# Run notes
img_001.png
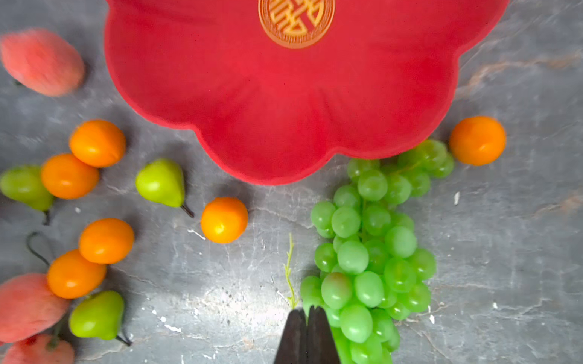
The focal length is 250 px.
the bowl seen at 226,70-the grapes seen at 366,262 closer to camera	the grapes
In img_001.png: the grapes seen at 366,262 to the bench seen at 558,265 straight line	16.4 centimetres
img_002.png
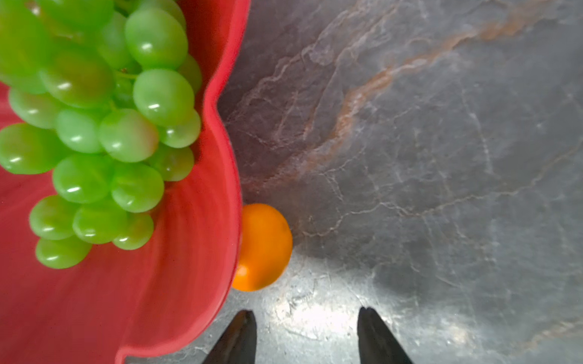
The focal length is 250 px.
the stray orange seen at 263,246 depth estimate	10.0 centimetres
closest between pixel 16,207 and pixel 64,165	pixel 64,165
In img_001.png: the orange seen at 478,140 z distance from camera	16.3 centimetres
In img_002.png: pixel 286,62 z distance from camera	11.0 centimetres
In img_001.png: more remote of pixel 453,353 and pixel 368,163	pixel 453,353
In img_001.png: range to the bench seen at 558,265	18.2 centimetres
